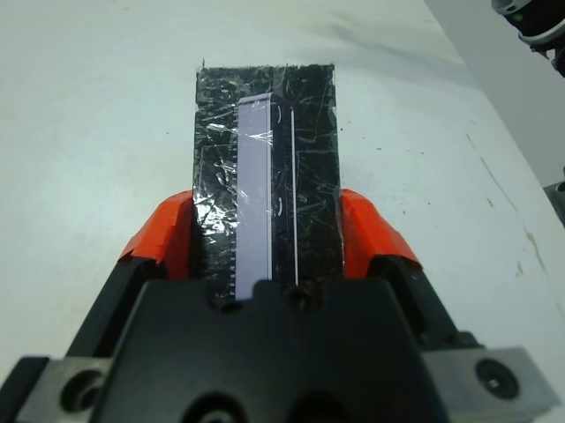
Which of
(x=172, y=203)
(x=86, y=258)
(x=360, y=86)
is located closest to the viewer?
(x=172, y=203)

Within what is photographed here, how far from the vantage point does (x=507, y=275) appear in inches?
6.56

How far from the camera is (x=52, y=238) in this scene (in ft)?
0.471

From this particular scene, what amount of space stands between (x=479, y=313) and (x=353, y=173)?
0.115m

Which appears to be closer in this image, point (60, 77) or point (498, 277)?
point (498, 277)

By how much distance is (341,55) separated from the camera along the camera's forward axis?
0.289 m

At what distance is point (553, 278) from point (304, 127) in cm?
19.9

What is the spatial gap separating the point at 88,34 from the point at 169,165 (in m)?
0.193

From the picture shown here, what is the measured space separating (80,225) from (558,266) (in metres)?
0.309

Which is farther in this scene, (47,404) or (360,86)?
(360,86)

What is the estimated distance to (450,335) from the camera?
0.061 metres

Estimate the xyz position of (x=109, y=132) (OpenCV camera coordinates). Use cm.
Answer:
(-11.2, -6.4, 18.9)

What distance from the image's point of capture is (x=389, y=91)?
262 mm

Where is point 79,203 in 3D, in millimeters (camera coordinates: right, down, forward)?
(-110, -11, 157)

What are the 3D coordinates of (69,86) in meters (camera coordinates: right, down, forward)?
(-0.157, -0.108, 0.210)

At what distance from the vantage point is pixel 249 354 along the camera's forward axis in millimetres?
47

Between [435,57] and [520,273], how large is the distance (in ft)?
0.911

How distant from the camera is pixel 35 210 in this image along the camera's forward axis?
0.496 ft

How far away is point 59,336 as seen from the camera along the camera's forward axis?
4.71 inches

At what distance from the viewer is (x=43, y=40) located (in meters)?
0.240

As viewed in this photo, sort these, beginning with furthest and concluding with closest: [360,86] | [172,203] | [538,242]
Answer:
[360,86] > [538,242] > [172,203]

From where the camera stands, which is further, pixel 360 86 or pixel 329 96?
pixel 360 86

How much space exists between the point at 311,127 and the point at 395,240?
0.060 m
